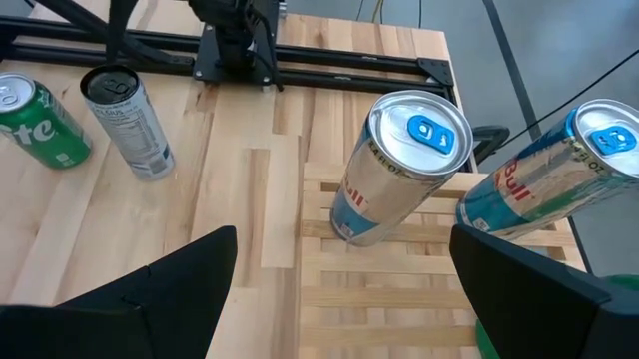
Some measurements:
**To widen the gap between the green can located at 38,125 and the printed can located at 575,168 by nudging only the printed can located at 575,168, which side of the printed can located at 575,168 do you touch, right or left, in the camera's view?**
Left

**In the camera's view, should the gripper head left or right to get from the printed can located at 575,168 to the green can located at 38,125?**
Left

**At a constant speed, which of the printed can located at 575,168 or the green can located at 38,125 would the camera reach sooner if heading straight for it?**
The printed can

